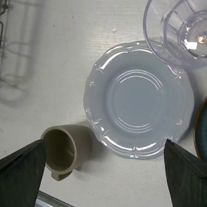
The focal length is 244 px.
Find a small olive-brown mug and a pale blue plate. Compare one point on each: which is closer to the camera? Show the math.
Small olive-brown mug: at (67, 149), depth ~ 37.9 cm
Pale blue plate: at (138, 99), depth ~ 31.7 cm
Compare the depths: 31.7 < 37.9
Answer: pale blue plate
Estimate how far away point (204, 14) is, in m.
0.276
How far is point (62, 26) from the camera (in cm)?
37.4
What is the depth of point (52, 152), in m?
0.358
